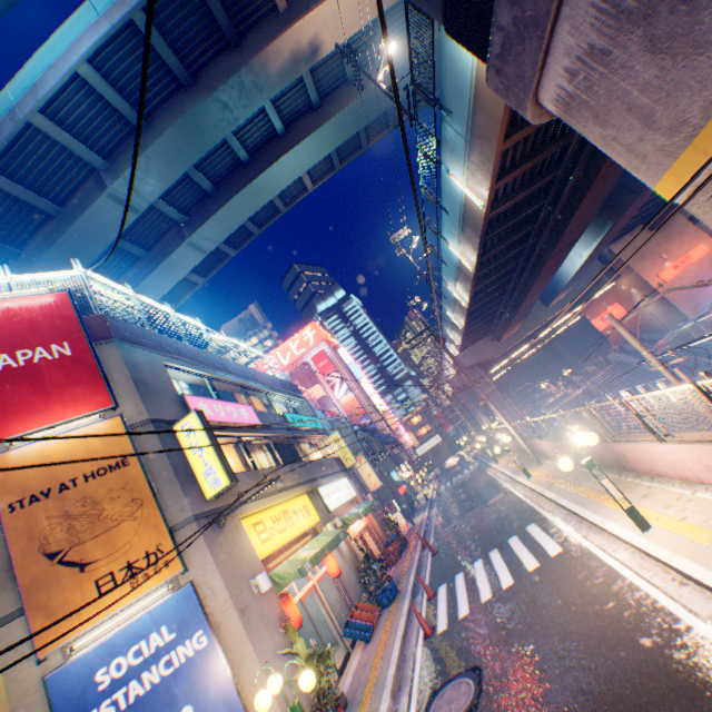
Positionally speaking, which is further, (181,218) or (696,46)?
(181,218)

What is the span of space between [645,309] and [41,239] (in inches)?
1843

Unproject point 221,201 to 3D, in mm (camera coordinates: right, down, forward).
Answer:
(-8667, -9961, 23016)

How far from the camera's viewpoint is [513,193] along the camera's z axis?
13586 millimetres

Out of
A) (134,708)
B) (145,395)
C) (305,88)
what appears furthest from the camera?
(305,88)

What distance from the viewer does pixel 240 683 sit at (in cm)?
767

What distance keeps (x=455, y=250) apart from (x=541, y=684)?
52.8 feet

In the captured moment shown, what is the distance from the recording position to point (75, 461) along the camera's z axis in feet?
14.2

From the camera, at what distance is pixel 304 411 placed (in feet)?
83.1

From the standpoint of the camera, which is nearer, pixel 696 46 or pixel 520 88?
pixel 696 46

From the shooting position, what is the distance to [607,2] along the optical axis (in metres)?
4.89

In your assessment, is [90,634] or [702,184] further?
[90,634]

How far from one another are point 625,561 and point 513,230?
13948mm

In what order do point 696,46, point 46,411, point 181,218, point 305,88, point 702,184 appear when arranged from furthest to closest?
point 181,218
point 305,88
point 46,411
point 696,46
point 702,184

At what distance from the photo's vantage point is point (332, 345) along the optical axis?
65188 mm

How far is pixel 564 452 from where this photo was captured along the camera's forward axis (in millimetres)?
15062

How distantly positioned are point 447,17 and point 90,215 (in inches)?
765

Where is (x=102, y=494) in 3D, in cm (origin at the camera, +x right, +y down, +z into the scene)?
(-600, 328, 844)

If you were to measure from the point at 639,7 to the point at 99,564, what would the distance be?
13.3m

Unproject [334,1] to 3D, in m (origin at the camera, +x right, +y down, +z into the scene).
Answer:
(-1.05, -17.17, 17.25)

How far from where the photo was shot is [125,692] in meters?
6.79

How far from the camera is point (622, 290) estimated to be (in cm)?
3481

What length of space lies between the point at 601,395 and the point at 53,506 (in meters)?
38.3
